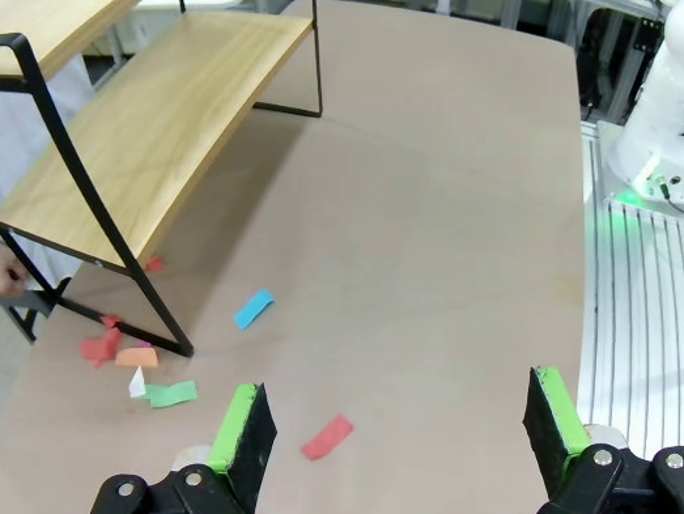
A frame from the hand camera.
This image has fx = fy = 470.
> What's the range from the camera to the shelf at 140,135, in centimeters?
Approximately 43.2 cm
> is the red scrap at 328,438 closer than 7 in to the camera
No
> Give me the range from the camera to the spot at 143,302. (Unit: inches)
Approximately 20.1 in
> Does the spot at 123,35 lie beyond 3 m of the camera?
No
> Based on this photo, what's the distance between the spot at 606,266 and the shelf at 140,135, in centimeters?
Approximately 69.2 cm
